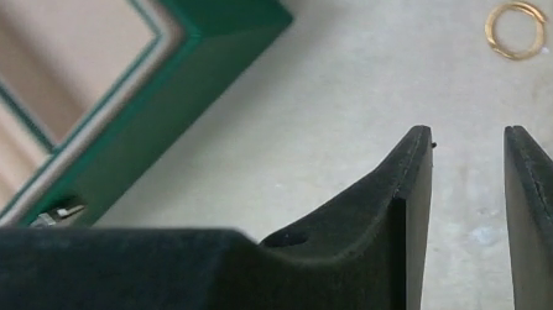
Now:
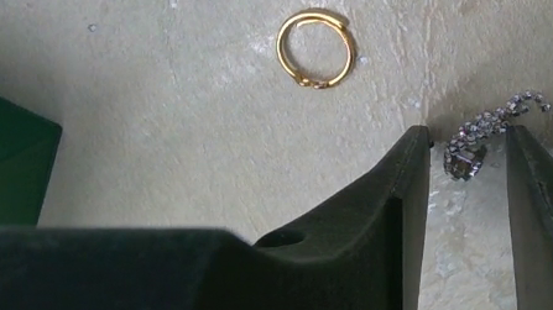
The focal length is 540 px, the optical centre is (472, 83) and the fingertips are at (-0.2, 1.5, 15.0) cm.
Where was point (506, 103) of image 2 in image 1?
out of view
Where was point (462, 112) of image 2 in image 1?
out of view
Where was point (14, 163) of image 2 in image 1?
[245, 35]
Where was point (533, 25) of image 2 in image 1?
out of view
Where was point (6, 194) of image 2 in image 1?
[225, 54]
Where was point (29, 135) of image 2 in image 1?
[267, 17]
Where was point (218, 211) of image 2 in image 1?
[379, 122]
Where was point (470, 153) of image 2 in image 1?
out of view
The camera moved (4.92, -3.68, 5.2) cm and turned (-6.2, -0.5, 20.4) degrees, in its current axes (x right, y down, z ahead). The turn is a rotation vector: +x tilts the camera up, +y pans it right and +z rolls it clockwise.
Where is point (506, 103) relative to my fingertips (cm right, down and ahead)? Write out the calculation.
Same point in image 1: out of view, so can't triangulate
Estimated depth ≈ 14.9 cm
Right of the camera = (x - centre x) * depth / focal length = (506 - 472) * 14.9 / 540 = 0.9 cm
Down from the camera = (y - centre y) * depth / focal length = (103 - 83) * 14.9 / 540 = 0.6 cm
Offset = (right, down, depth) - fingertips = (0.9, 0.6, 14.9) - (-0.2, 1.5, 15.0) = (1.1, -0.9, -0.1) cm
If I closed now, would that point be between the fingertips? maybe
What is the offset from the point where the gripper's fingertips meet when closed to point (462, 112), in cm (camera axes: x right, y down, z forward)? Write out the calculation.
Same point in image 1: out of view, so can't triangulate
Estimated depth ≈ 15.2 cm
Right of the camera = (x - centre x) * depth / focal length = (462 - 472) * 15.2 / 540 = -0.3 cm
Down from the camera = (y - centre y) * depth / focal length = (112 - 83) * 15.2 / 540 = 0.8 cm
Offset = (right, down, depth) - fingertips = (-0.3, 0.8, 15.2) - (-0.2, 1.5, 15.0) = (-0.1, -0.7, 0.2) cm
If I closed now, would that point be between the fingertips? maybe
